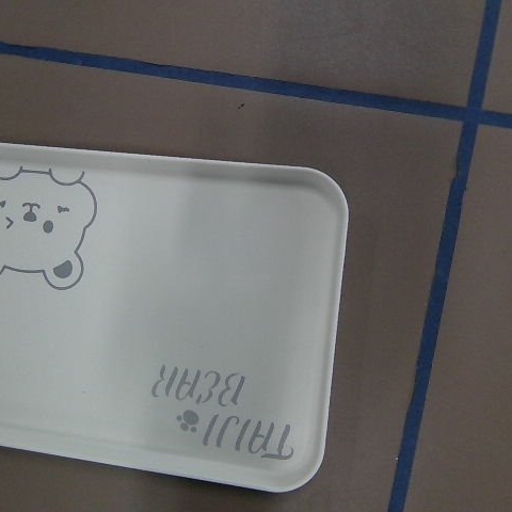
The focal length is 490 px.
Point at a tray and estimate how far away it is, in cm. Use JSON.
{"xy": [129, 309], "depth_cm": 36.4}
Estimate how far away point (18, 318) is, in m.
0.374
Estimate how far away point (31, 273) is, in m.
0.375
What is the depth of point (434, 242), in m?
0.340
